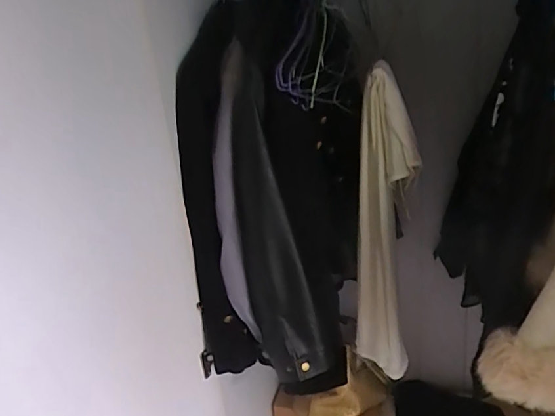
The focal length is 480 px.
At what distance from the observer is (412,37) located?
943 mm

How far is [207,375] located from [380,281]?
1.298ft

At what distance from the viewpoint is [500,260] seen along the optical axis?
2.546ft

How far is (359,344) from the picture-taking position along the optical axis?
1104 mm

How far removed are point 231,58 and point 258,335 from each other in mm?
510

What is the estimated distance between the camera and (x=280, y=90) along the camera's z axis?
724 mm

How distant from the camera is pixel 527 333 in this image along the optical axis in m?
0.72

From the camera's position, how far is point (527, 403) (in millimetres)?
718

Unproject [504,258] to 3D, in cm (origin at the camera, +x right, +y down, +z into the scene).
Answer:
(36.8, 8.1, 77.1)

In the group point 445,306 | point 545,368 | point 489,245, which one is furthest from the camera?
point 445,306

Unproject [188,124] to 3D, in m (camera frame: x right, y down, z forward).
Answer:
(-0.124, -0.116, 0.665)

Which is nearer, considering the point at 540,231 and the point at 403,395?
the point at 540,231

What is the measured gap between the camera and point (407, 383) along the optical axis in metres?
1.45

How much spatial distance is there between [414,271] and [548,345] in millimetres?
619

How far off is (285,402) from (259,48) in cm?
94.4

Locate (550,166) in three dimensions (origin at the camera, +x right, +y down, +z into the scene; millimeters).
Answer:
(403, -61, 703)

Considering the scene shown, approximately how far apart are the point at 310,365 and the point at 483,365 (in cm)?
28.9

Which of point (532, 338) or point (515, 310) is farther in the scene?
point (515, 310)

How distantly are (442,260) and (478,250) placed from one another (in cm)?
45.4

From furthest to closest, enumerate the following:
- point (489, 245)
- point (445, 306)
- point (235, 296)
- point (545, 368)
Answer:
point (445, 306) → point (235, 296) → point (489, 245) → point (545, 368)

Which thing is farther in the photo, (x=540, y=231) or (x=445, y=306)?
(x=445, y=306)

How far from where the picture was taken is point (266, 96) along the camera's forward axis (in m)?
0.73

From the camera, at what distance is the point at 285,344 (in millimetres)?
844
